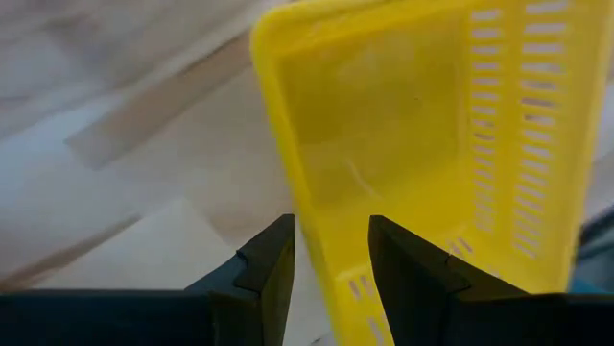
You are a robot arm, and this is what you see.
fingertip move to the yellow basket at (434, 95): 5.4 centimeters right; 4.0 centimeters up; 6.7 centimeters forward
